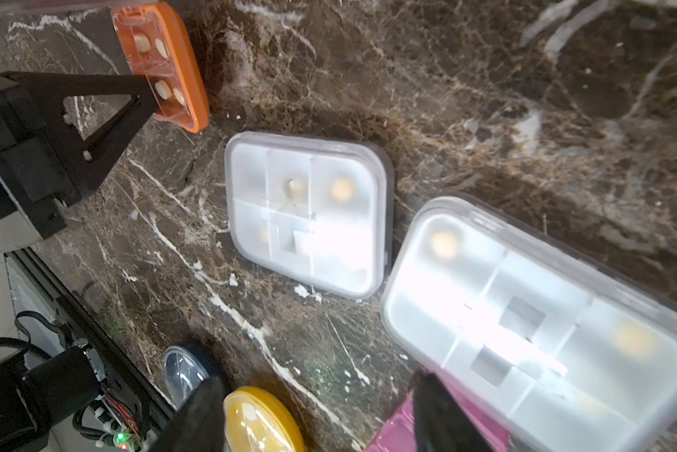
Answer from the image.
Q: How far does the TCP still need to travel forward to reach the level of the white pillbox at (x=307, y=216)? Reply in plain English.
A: Approximately 9.4 cm.
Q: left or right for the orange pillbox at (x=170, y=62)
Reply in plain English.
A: Hmm, left.
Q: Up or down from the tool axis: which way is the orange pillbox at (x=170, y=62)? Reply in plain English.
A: The gripper should go up.
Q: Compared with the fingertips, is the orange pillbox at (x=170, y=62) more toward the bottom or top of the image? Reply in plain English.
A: The orange pillbox at (x=170, y=62) is nearer the top of the image than the fingertips.
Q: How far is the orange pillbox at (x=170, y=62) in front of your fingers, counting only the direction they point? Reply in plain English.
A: Something like 15.4 cm.
